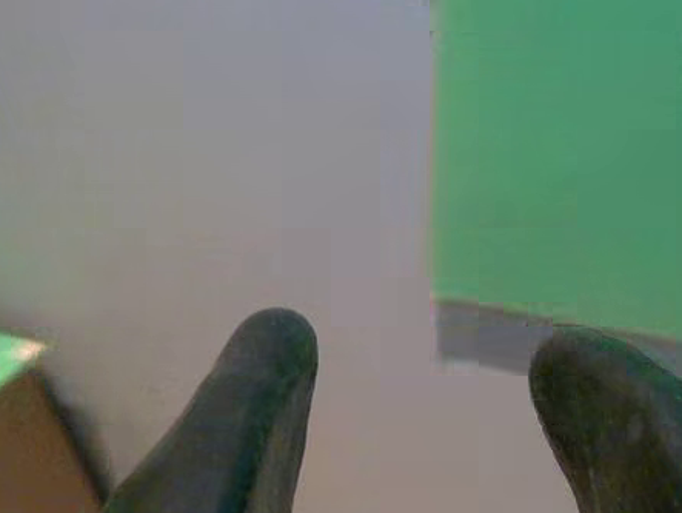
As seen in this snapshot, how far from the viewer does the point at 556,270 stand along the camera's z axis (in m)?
0.355

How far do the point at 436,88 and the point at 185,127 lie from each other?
0.624ft

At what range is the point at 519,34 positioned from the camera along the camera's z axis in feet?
1.001

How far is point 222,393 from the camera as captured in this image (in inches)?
2.84

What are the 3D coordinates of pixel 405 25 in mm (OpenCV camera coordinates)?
(34, -120, 332)

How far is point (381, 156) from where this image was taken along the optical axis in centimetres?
37.9

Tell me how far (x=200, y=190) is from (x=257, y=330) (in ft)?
1.285

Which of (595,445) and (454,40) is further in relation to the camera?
(454,40)

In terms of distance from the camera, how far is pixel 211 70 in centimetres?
41.1

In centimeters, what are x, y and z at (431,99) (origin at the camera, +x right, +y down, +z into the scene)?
(4.9, -8.5, 34.4)

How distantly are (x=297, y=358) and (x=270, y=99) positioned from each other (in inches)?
13.10

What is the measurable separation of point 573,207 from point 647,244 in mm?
43

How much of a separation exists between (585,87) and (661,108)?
0.036 metres

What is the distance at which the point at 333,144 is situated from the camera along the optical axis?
0.392 m

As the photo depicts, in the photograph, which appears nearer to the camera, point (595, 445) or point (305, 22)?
point (595, 445)

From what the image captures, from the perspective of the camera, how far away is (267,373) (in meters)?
0.077

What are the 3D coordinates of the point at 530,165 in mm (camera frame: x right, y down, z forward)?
(101, -48, 333)

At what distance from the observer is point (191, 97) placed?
0.429 meters

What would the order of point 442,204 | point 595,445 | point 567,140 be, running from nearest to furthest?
point 595,445 → point 567,140 → point 442,204

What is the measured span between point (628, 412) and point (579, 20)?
264 millimetres

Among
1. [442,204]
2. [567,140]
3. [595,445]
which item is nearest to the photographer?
[595,445]

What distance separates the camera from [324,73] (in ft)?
1.219

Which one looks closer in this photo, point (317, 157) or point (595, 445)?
point (595, 445)
